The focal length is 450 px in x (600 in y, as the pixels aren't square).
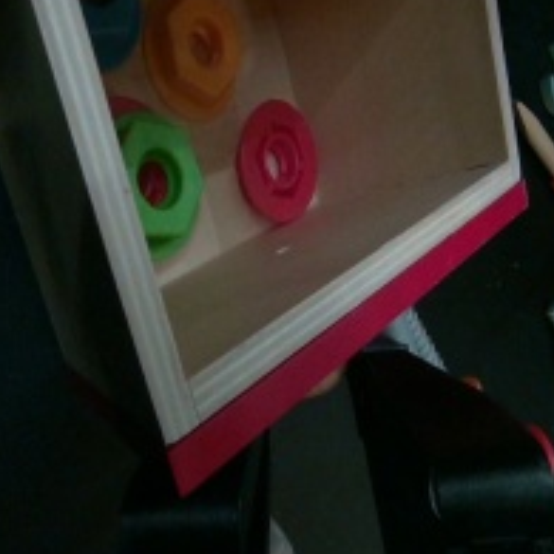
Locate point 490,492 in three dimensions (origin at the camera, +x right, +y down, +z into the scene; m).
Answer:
(0.034, 0.026, 0.069)

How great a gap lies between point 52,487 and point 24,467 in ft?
0.034

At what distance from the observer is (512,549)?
68 millimetres

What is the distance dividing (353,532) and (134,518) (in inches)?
7.07

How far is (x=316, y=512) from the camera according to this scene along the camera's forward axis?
21.1 cm

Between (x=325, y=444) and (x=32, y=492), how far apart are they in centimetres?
12.2

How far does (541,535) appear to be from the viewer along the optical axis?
68 mm

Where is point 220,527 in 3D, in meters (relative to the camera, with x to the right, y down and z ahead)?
(-0.009, 0.029, 0.070)

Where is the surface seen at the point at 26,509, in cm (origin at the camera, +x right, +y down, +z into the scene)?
(-8.1, 5.7, 14.8)

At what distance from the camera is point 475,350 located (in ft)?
0.935

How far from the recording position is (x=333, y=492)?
217 millimetres

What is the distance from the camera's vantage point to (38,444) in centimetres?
15.0

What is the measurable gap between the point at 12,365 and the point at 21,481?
2.9 centimetres

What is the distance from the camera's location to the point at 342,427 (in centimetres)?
21.9

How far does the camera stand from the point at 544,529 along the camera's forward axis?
68mm

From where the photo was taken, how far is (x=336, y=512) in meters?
0.218
